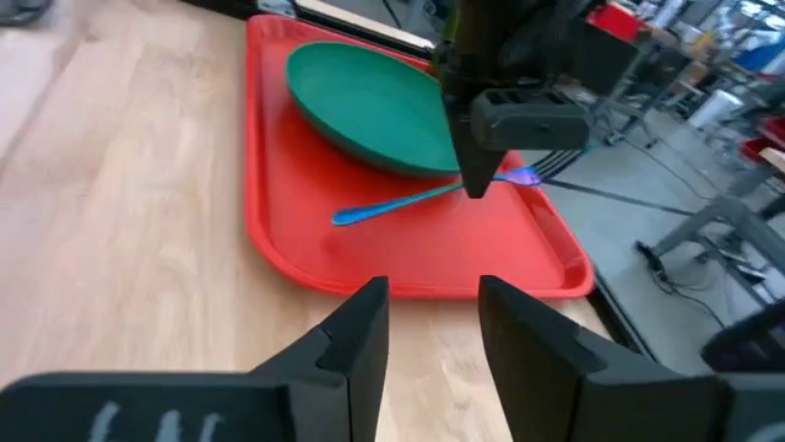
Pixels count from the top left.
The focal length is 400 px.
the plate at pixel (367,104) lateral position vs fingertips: left 1.8in
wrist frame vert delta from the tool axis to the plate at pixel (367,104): up 0.8in
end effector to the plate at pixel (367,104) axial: 16.2in
